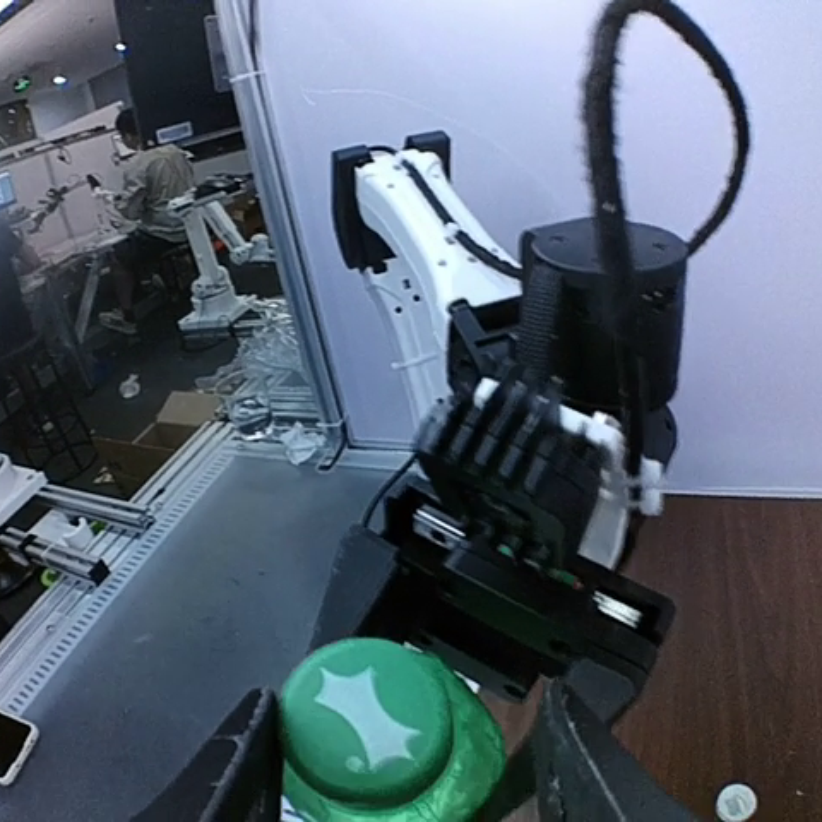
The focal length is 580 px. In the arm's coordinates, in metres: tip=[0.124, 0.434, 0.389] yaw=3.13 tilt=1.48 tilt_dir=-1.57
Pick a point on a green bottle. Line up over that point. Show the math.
Green bottle: at (389, 740)
Where the gripper would land: (409, 718)
Gap right in the picture ~ -0.002 m
Gap up in the picture ~ -0.010 m
Picture right, in the arm's axes = (cos(yaw), sin(yaw)) = (cos(3.13), sin(3.13)) = (-1.000, 0.012)
Picture up, in the arm's axes = (-sin(yaw), cos(yaw)) = (-0.012, -1.000)
Move = gap right * picture right + gap up * picture up = -0.002 * (-1.000, 0.012) + (-0.010) * (-0.012, -1.000) = (0.002, 0.010) m
New position = tip + move = (0.124, 0.434) + (0.002, 0.010) = (0.126, 0.444) m
Length of the move = sqrt(0.002**2 + 0.010**2) = 0.010 m
Already lined up (within 0.02 m)? 0.010 < 0.02, so yes
